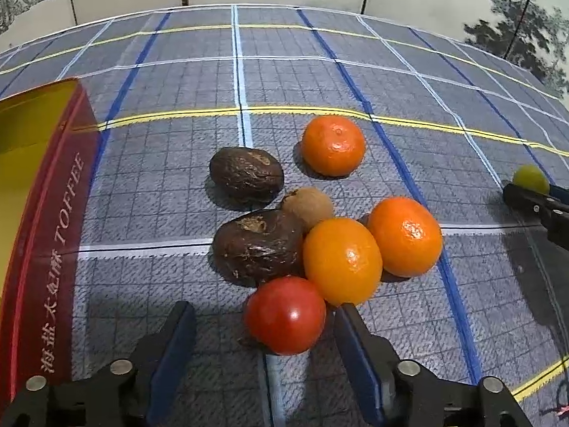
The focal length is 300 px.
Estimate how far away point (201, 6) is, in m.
0.395
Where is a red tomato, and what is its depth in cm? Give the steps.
Position in the image: (284, 314)
Opposite edges: (250, 335), (323, 298)
Span in the image = √((323 - 250)² + (335 - 298)²) = 82 px
Actual span ≈ 3.1 cm
Distance = focal length · actual span / span in the image = 300 · 3.1 / 82 = 11.3 cm
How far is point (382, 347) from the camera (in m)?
0.083
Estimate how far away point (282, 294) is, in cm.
11.0
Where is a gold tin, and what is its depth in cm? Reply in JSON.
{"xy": [30, 200], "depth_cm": 9.9}
